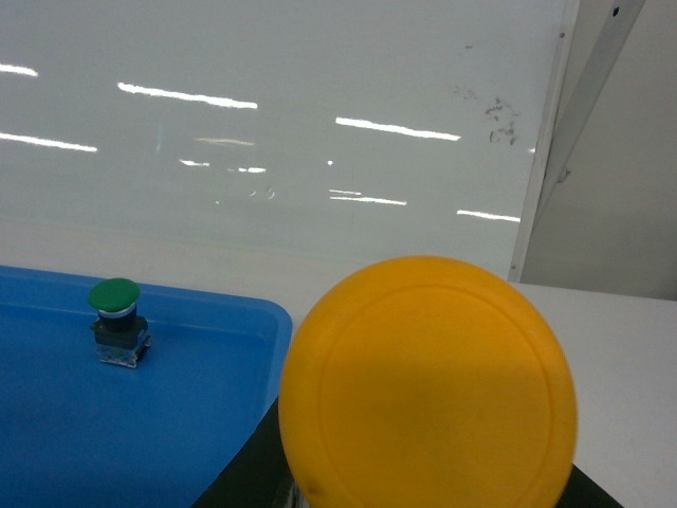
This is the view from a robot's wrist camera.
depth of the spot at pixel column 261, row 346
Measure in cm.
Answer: 42.2 centimeters
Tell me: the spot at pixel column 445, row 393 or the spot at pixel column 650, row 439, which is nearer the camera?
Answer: the spot at pixel column 445, row 393
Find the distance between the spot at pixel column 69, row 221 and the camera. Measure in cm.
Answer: 55.0 centimeters
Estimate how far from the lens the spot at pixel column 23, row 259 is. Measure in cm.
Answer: 47.6 centimeters
